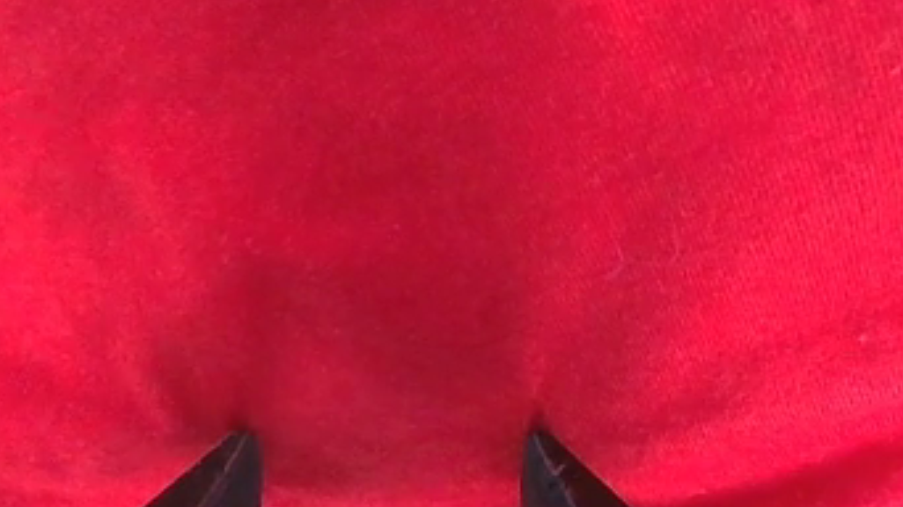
| lateral correction for the red cloth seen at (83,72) | 3.2 centimeters to the left |
| the red cloth forward separation from the jaw tips along the gripper's axis | 0.9 centimeters |
